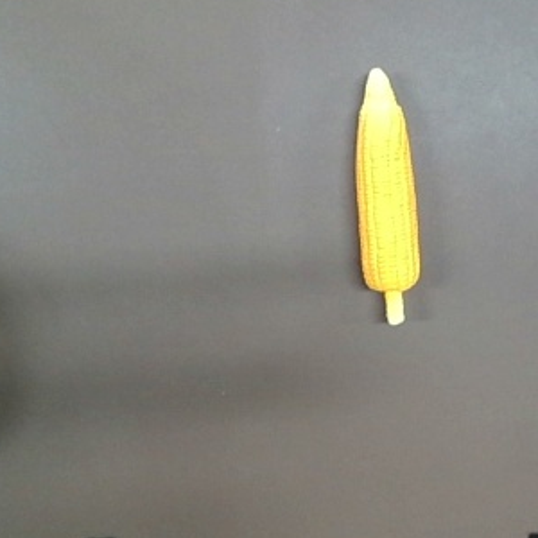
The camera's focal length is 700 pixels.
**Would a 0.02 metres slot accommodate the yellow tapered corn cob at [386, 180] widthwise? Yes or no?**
No.

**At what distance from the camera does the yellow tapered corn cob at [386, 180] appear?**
55.1 centimetres.

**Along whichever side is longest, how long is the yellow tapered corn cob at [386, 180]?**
20.9 centimetres.

